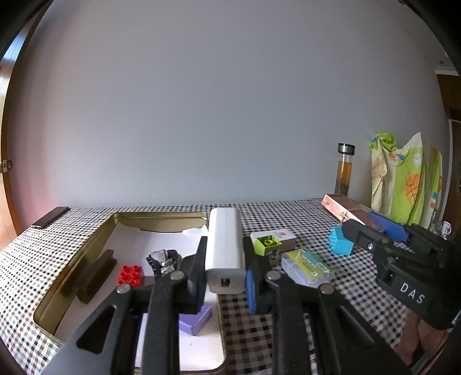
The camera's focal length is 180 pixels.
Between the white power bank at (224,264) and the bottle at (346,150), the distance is five hundred seventy-four millimetres.
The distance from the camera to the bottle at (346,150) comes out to four hundred fifty-nine millimetres.
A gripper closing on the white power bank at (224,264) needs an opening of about twenty millimetres.
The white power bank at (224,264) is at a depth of eighty-five millimetres.
